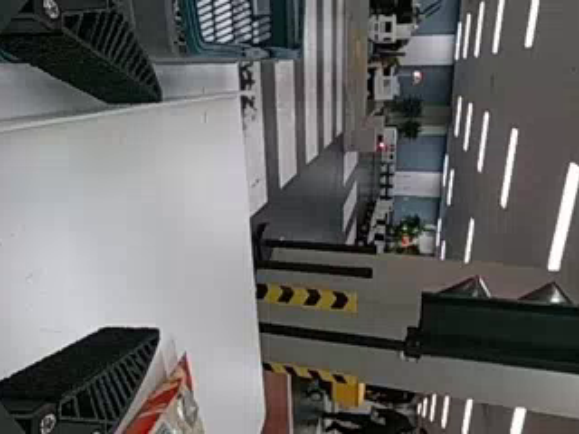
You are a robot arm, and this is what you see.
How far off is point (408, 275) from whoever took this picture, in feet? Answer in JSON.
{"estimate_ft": 9.5}

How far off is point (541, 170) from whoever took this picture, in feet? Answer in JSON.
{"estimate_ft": 15.0}

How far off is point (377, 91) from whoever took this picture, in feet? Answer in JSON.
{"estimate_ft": 28.6}

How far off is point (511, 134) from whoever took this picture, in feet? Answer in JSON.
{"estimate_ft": 19.6}

